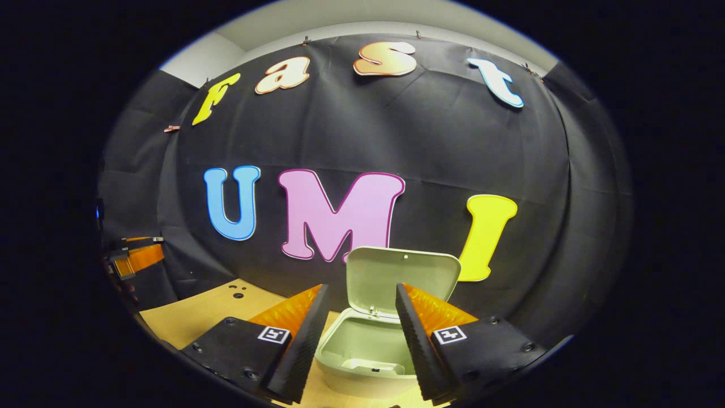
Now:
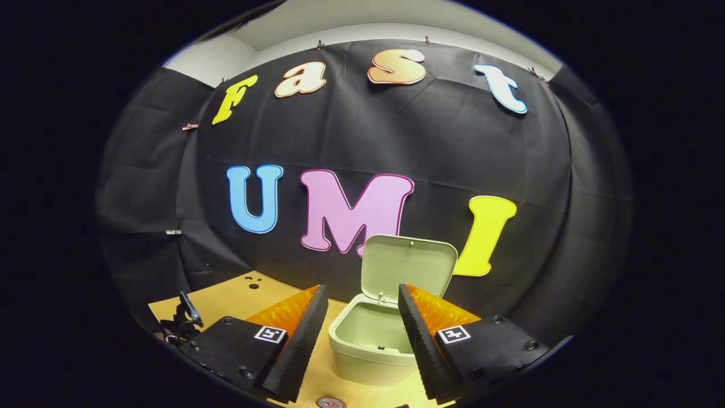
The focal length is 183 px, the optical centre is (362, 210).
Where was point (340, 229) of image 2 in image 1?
[324, 235]
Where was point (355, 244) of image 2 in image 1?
[341, 252]
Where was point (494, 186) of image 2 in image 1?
[492, 184]
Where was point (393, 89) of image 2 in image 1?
[381, 80]
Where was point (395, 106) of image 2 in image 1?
[383, 98]
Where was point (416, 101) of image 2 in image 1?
[406, 93]
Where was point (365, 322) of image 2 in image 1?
[356, 336]
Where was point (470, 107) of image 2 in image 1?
[464, 100]
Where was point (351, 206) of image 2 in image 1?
[335, 209]
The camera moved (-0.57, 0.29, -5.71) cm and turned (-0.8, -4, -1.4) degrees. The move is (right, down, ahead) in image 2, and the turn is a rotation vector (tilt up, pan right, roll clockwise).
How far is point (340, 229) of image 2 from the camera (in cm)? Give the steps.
Match in image 1: (324, 235)
Lens distortion: small
With the camera's turn undone = (324, 235) rotated by (0.8, 4, 1.4) degrees = (337, 231)
Disparity in x = 337 - 340 = -3 px, too small to triangulate
Depth ≈ 55.7 cm
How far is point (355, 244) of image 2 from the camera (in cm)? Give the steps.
Match in image 1: (341, 252)
Lens distortion: small
With the camera's turn undone = (341, 252) rotated by (0.8, 4, 1.4) degrees = (353, 249)
Disparity in y = 249 - 244 = 5 px, too small to triangulate
Depth ≈ 55.8 cm
